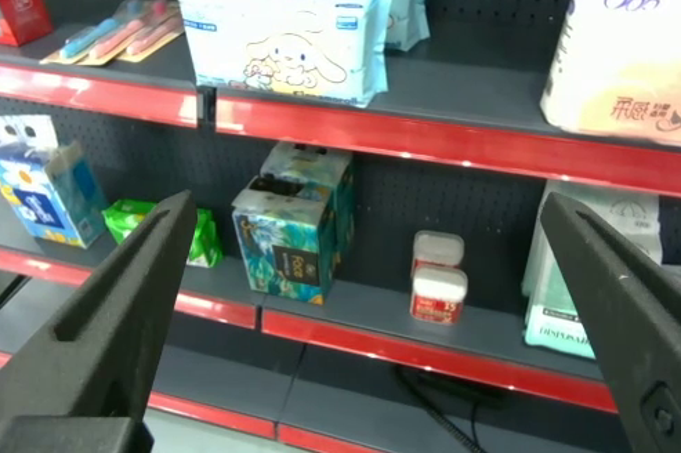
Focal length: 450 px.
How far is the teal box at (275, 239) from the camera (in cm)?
71.0
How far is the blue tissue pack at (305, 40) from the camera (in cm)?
46.6
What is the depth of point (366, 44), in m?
0.436
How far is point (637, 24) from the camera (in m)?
0.367
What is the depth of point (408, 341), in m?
0.722
